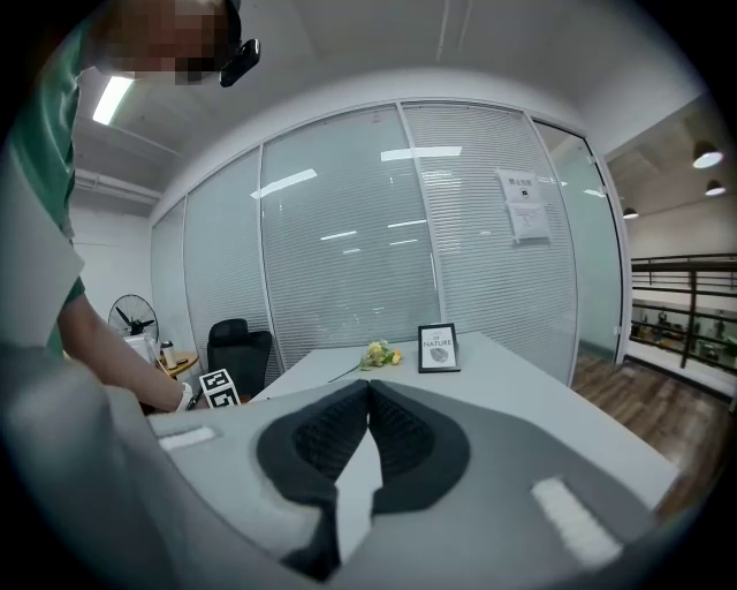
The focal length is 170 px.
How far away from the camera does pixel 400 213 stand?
37.65 inches

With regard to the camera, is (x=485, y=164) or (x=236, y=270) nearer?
(x=485, y=164)

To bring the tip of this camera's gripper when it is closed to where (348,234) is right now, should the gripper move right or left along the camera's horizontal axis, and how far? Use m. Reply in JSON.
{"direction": "left", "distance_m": 0.117}

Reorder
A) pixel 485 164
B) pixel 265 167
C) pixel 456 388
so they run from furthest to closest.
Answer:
pixel 265 167 → pixel 485 164 → pixel 456 388

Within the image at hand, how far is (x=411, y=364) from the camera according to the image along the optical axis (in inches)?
27.24

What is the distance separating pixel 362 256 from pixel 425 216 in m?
0.44

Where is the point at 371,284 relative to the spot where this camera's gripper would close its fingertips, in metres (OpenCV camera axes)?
(0.020, -0.113, 0.896)

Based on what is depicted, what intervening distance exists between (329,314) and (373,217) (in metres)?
0.64

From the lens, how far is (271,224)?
106.3 cm

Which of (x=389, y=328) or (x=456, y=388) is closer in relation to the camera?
(x=456, y=388)

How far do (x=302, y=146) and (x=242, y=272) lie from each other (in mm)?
1030

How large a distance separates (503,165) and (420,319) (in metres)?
1.21

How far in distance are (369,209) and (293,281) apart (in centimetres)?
65.7

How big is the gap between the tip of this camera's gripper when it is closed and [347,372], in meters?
0.66

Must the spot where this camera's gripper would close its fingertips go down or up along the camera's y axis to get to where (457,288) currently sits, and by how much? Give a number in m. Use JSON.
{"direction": "up", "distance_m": 0.086}

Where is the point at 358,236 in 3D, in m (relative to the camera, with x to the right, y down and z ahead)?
(-0.061, -0.340, 0.995)

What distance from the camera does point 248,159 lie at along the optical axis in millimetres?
1063

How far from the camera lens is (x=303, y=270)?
105.1cm

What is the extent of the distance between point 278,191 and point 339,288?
83.5 cm

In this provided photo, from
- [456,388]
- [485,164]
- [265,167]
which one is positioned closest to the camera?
[456,388]

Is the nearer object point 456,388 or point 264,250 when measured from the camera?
point 456,388

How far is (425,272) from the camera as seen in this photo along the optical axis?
3.151 ft

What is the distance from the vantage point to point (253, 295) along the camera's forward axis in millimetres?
1108

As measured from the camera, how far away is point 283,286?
107.6cm

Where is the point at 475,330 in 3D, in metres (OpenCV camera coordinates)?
(0.637, 0.216, 0.940)

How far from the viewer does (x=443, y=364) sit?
1.939 ft

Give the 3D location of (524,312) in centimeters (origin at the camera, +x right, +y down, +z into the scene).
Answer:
(99.7, 11.9, 89.1)
